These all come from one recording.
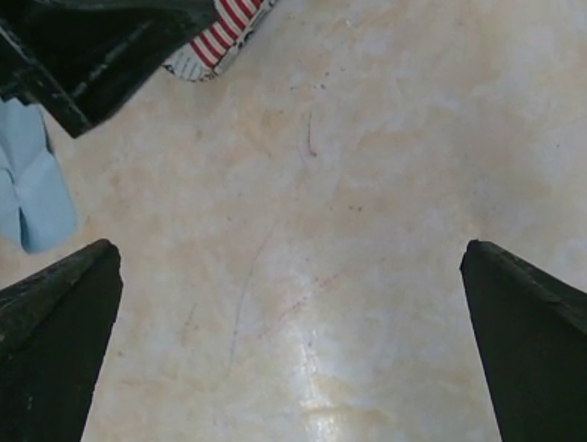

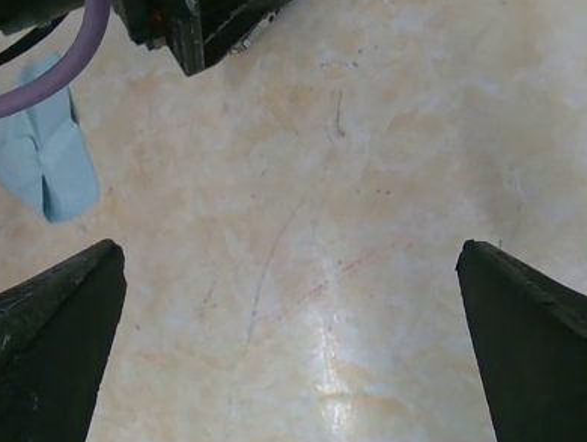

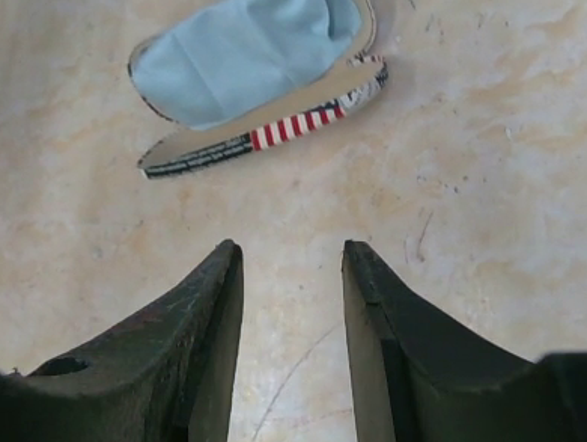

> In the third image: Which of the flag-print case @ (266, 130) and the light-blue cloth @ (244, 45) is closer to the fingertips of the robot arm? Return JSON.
{"value": "flag-print case"}
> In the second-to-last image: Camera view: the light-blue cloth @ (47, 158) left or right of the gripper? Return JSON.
{"value": "left"}
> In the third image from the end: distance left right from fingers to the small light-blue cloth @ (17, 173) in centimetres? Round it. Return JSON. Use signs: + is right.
{"right_cm": -23}
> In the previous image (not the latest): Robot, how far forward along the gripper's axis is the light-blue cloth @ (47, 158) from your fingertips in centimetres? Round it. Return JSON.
{"value_cm": 23}
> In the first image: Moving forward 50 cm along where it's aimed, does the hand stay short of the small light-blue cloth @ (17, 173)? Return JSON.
{"value": false}
